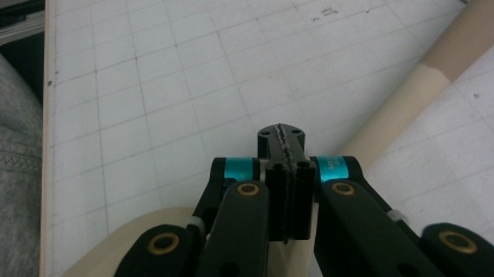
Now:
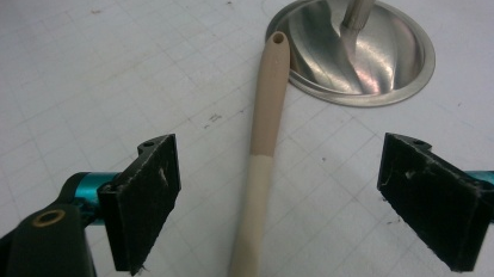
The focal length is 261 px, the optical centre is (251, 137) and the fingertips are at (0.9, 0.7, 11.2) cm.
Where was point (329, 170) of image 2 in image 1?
[481, 111]
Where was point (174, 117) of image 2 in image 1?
[278, 1]
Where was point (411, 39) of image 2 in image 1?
out of view
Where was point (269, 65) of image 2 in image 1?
out of view
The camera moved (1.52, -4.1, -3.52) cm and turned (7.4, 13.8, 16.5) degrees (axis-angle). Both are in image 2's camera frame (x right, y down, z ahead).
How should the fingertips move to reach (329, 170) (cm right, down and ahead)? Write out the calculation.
In image 1: (481, 111)
Lens distortion: small
Corrected for the turn = (481, 111) rotated by (-7.4, -13.8, -16.5) degrees = (376, 100)
Disparity in y = 100 − 170 = -70 px
Pixels from centre = 100 − 137 = -37 px
Depth = (focal length × move down − pixels from centre × move ahead) ÷ disparity = (261 × (-4.1) − (-37) × (-3.52)) ÷ (-70) = (-1070.1 − 130.24) ÷ (-70) = -1200.34 ÷ (-70) = 17.1 cm
Right of the camera = (x − centre x) × depth ÷ focal length = (329 − 251) × 17.1 ÷ 261 = 5.1 cm
Down from the camera = (y − centre y) × depth ÷ focal length = (170 − 137) × 17.1 ÷ 261 = 2.2 cm
From the fingertips = (right, down, depth) − fingertips = (5.1, 2.2, 17.1) − (0.9, 0.7, 11.2) = (4.2, 1.5, 5.9) cm
Would closing now pinch that exact spot? no
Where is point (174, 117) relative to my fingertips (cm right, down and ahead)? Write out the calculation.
In image 1: (278, 1)
Lens distortion: small
Corrected for the turn = (278, 1) rotated by (-7.4, -13.8, -16.5) degrees = (182, 46)
Disparity in y = 46 − 117 = -71 px
Pixels from centre = 46 − 137 = -91 px
Depth = (focal length × move down − pixels from centre × move ahead) ÷ disparity = (261 × (-4.1) − (-91) × (-3.52)) ÷ (-71) = (-1070.1 − 320.32) ÷ (-71) = -1390.42 ÷ (-71) = 19.6 cm
Right of the camera = (x − centre x) × depth ÷ focal length = (174 − 251) × 19.6 ÷ 261 = -5.8 cm
Down from the camera = (y − centre y) × depth ÷ focal length = (117 − 137) × 19.6 ÷ 261 = -1.5 cm
From the fingertips = (right, down, depth) − fingertips = (-5.8, -1.5, 19.6) − (0.9, 0.7, 11.2) = (-6.7, -2.2, 8.4) cm
Would closing now pinch that exact spot? no
